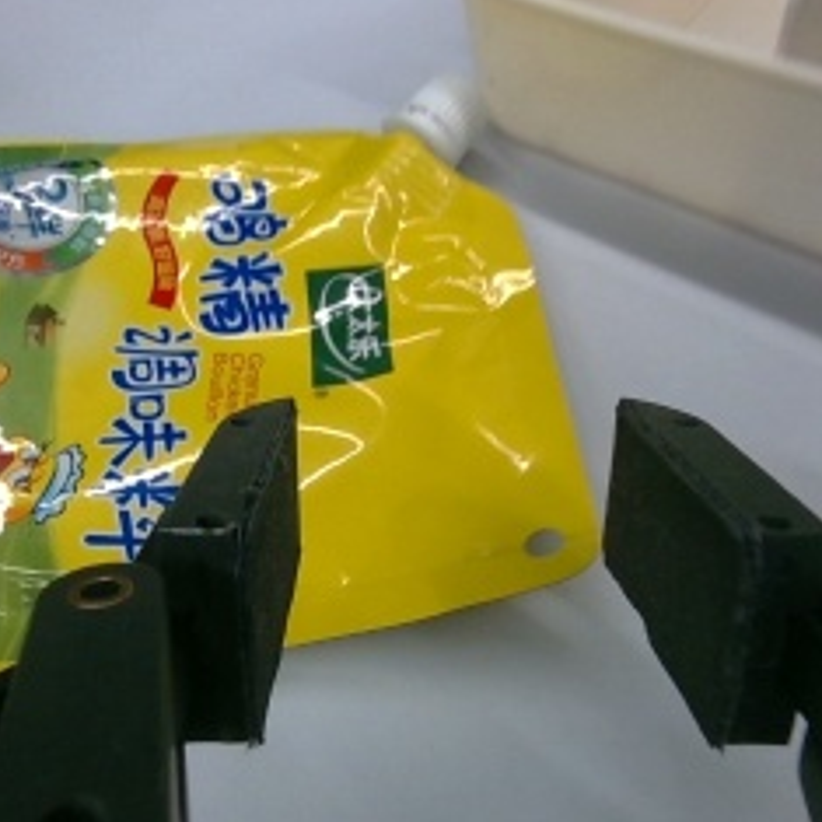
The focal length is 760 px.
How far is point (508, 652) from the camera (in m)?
0.141
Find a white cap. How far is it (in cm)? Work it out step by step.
Pixel: (438, 117)
Opposite edges: (417, 94), (469, 146)
Size in pixels = √((469 − 417)² + (146 − 94)²) = 74 px
Real size ≈ 1.9 cm
Distance from the camera = focal length × real size ÷ size in pixels = 760 × 1.9 ÷ 74 = 19.5 cm
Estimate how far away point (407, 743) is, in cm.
13.4
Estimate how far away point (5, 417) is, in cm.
16.5
